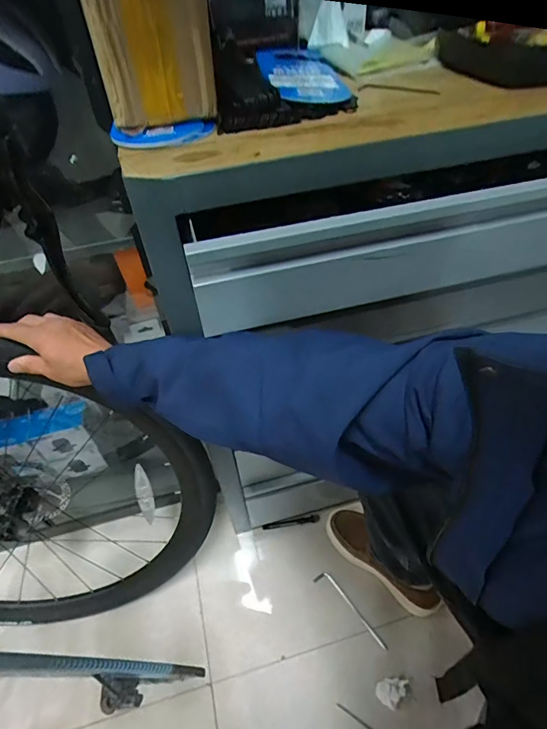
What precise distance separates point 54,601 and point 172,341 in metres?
0.73

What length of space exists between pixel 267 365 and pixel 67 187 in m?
0.46

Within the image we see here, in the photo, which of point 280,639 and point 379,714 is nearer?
point 379,714

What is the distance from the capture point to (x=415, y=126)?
0.44 metres

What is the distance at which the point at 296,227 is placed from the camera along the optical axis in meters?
0.41

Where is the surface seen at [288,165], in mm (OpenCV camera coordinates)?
(16, -204, 432)

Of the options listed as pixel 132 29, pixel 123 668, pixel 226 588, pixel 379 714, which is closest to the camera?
pixel 132 29

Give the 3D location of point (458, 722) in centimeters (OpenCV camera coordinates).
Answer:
(32.5, 62.8, 74.0)

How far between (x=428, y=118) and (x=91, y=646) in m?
1.07

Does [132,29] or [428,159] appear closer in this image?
[132,29]

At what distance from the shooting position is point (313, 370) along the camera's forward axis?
380 millimetres

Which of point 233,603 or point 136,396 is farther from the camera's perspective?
point 233,603

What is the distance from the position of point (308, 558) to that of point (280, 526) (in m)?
0.10

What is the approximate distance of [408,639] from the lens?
32.56 inches

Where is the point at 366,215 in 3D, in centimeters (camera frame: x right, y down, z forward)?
(9.3, -14.8, 42.0)

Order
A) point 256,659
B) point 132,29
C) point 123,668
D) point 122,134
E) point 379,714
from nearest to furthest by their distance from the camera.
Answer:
point 132,29 < point 122,134 < point 123,668 < point 379,714 < point 256,659

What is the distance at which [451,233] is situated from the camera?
1.506 feet

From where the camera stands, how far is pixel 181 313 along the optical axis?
1.695 feet

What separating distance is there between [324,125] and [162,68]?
0.16 meters

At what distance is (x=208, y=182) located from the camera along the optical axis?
0.42m

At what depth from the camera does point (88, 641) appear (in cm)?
87.3

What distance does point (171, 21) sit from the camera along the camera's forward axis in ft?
1.17

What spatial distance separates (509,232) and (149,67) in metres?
0.41
